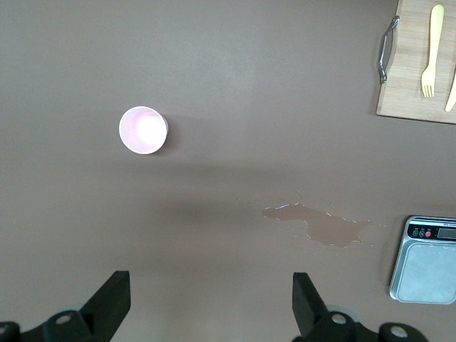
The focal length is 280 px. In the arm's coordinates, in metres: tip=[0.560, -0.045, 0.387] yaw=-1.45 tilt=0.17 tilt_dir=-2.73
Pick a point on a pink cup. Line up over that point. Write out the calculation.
Pink cup: pixel (143, 128)
Where the gripper would land: (214, 156)
Offset right in the picture ≈ -0.132 m
Offset up in the picture ≈ 0.057 m
Picture right, in the arm's axes = (cos(yaw), sin(yaw)) = (cos(-1.45), sin(-1.45)) = (0.121, -0.993)
Picture up, in the arm's axes = (-sin(yaw), cos(yaw)) = (0.993, 0.121)
Move = offset right × picture right + offset up × picture up = -0.132 × (0.121, -0.993) + 0.057 × (0.993, 0.121) = (0.041, 0.138) m
Goal = tip + move = (0.560, -0.045) + (0.041, 0.138) = (0.601, 0.093) m
Distance to move = √(0.041² + 0.138²) = 0.144 m
Lined up already (within 0.02 m)? 0.144 ≥ 0.02, so no
